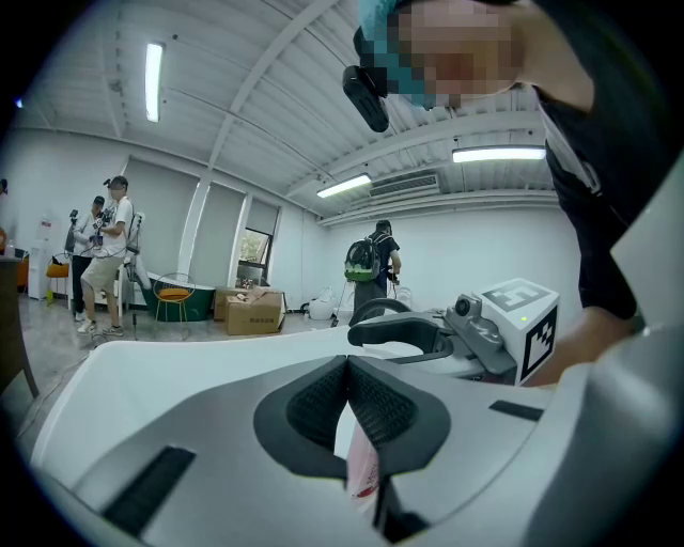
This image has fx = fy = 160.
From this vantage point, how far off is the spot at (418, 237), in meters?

3.084m

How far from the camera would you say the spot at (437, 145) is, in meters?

1.717m

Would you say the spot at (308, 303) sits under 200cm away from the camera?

no

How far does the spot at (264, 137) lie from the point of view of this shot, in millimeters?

1916mm

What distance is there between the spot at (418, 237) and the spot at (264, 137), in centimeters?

331.7cm

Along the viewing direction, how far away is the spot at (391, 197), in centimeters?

290.4cm

